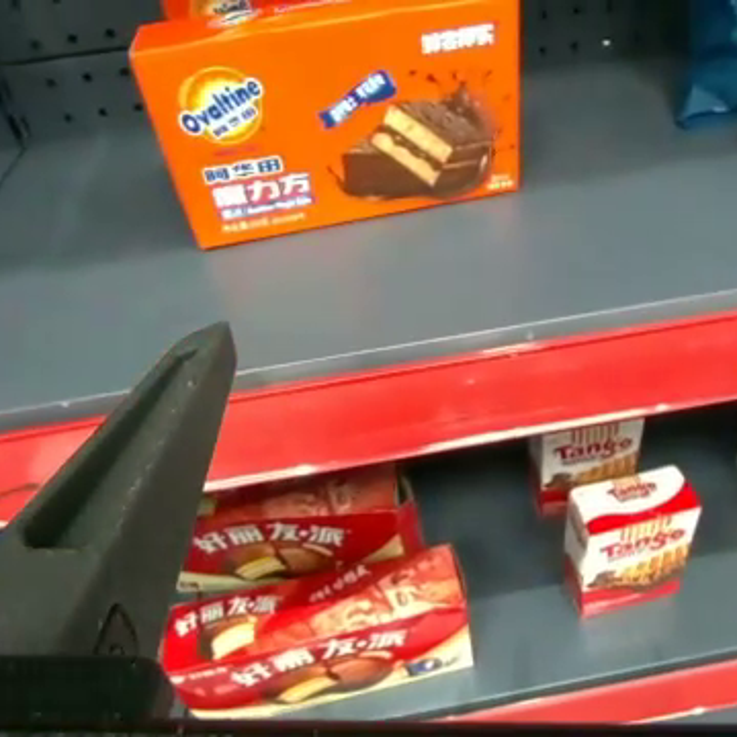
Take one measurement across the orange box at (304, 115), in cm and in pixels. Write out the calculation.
Actual size: about 17.6 cm
Endpoints: (159, 139), (518, 81)
Size in the image = sqrt((518 - 159)^2 + (139 - 81)^2) = 364 px
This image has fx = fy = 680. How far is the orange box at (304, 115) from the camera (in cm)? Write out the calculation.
Depth = focal length * actual size / size in the image = 680 * 17.6 / 364 = 32.9 cm
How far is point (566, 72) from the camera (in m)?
0.499
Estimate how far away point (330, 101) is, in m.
0.321
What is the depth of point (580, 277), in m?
0.308
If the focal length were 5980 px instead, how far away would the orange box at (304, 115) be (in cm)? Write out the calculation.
Depth = focal length * actual size / size in the image = 5980 * 17.6 / 364 = 289.1 cm
